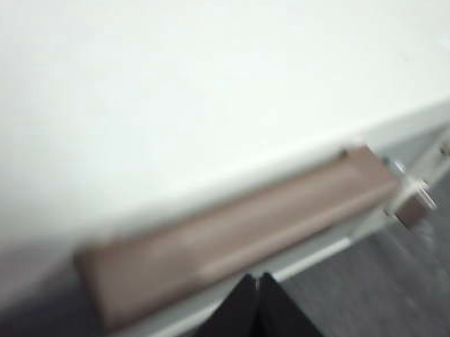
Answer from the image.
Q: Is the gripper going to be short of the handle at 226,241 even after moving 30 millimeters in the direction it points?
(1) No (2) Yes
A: 2
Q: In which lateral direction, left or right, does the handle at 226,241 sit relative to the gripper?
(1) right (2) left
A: 2
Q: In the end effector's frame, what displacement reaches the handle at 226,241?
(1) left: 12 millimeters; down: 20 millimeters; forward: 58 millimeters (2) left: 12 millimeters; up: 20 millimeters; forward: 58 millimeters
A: 1
